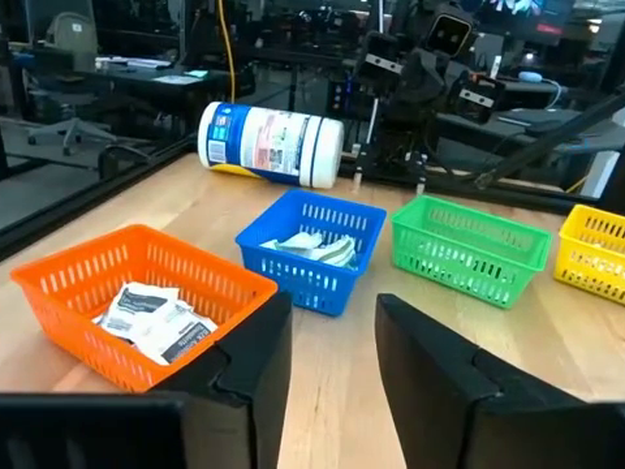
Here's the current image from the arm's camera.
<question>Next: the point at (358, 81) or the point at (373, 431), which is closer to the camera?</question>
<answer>point at (373, 431)</answer>
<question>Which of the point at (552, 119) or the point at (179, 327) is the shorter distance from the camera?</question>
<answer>point at (179, 327)</answer>
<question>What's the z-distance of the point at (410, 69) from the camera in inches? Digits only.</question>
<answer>20.6</answer>
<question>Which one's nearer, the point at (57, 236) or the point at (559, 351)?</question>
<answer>point at (559, 351)</answer>
